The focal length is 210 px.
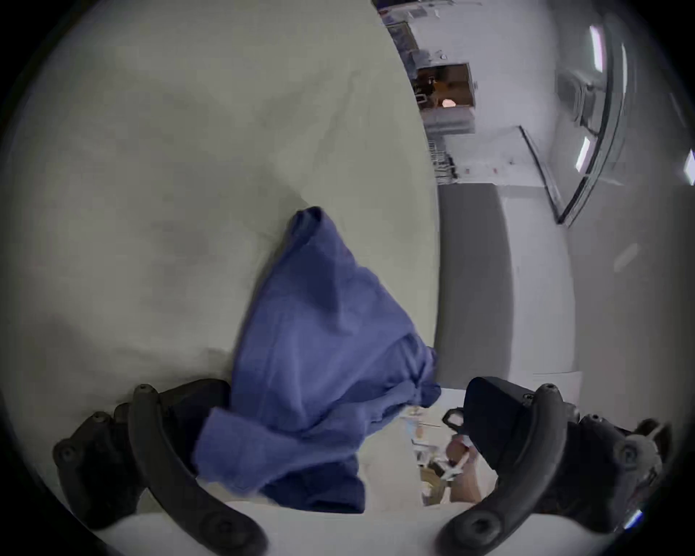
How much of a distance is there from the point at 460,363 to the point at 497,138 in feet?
26.99

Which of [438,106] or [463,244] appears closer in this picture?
[463,244]

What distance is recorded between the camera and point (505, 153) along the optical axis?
5.33m

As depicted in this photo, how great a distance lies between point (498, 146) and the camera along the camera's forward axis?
204.06 inches

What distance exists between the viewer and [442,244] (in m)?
1.28

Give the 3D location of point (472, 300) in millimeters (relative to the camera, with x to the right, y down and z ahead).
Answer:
(744, 128, 1085)

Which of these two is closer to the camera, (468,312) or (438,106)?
(468,312)

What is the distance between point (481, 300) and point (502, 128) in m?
7.73

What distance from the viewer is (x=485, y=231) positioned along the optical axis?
1174 mm

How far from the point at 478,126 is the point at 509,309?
749.6 centimetres

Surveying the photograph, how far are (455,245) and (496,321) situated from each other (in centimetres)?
55.1

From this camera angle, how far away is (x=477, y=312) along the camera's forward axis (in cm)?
105.2

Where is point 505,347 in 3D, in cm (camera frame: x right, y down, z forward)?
(90.3, 39.2, 91.2)

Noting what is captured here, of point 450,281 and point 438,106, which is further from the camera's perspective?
point 438,106

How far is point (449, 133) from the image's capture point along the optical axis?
4.84 m

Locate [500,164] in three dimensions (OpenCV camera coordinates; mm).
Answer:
(6046, -4561, 5888)

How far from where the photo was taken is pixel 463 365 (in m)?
0.99

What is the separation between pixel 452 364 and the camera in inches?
40.00

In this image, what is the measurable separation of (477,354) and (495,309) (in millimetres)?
286

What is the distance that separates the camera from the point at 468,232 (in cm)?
122.6

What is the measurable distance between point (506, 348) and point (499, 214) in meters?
0.91
